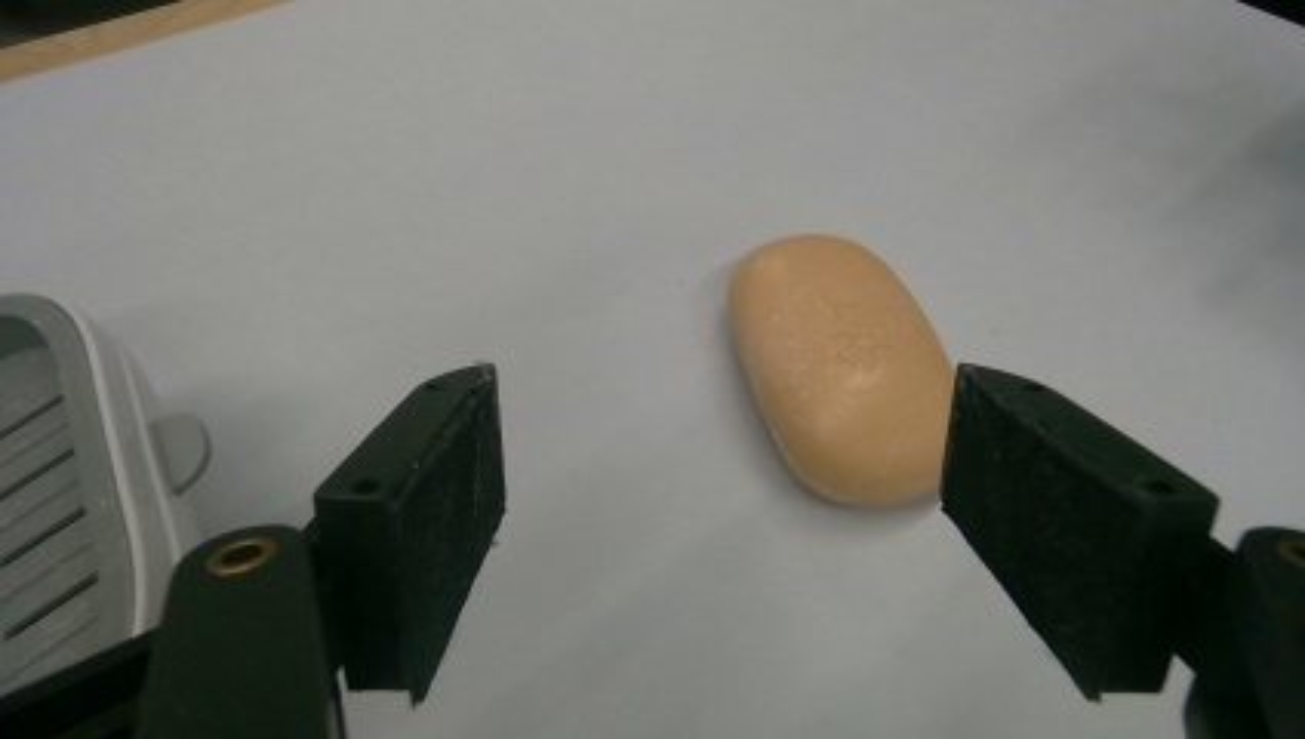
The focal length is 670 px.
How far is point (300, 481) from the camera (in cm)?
18.5
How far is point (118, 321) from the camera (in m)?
0.21
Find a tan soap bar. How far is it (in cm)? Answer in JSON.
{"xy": [835, 340], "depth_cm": 18.5}
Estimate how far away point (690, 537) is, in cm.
17.9
